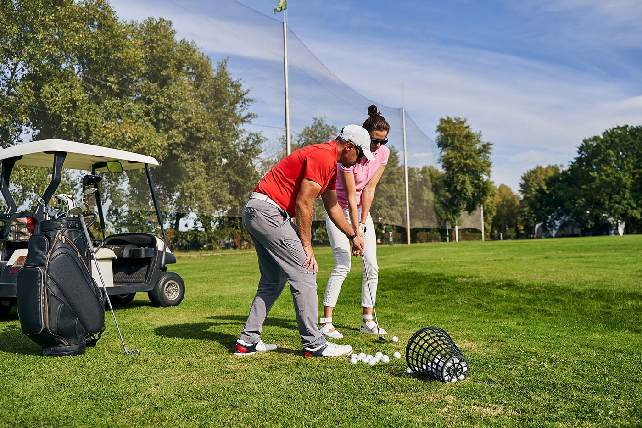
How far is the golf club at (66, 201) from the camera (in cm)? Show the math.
Edges: (59, 194), (72, 208)
Physical size ≈ 15.8 cm
Size in the image = √((72 − 59)² + (208 − 194)²) = 19 px
Focal length ≈ 510 px
Depth = focal length × physical size ÷ size in the image = 510 × 15.8 ÷ 19 = 424.1 cm
